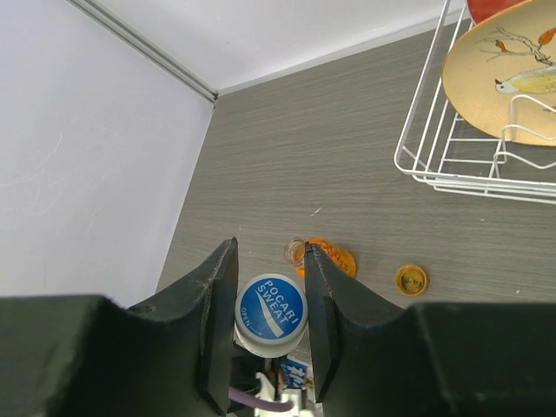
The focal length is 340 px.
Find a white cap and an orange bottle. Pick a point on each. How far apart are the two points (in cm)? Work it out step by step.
White cap: at (271, 304), depth ≈ 12.9 cm
Orange bottle: at (339, 252), depth ≈ 47.3 cm
Gap in the image plane ≈ 9.0 cm
Depth gap = 47.3 − 12.9 = 34.4 cm
Distance = √(gap in the image plane² + depth gap²) = √(9.0² + 34.4²) = 35.6 cm
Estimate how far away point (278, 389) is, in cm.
38.2
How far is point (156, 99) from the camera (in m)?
0.89
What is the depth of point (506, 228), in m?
0.40
